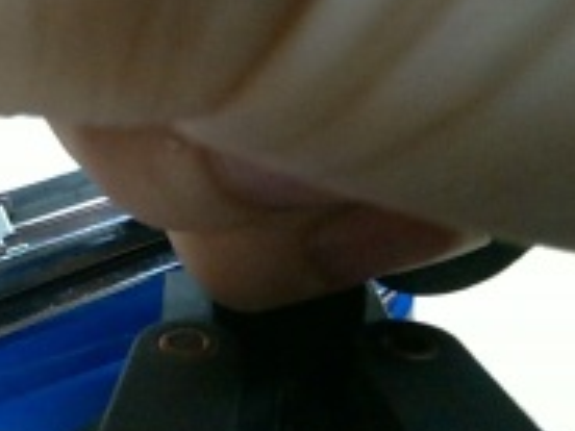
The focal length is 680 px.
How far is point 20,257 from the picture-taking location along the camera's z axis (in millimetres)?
123

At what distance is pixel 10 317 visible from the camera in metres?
0.12

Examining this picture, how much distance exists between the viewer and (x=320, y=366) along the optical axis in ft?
0.27

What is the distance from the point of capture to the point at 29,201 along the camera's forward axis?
127 mm

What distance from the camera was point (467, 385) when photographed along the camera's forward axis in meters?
0.07

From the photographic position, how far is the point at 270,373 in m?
0.08

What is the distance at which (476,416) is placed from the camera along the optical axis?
0.07m

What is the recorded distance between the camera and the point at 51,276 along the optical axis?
0.13 m
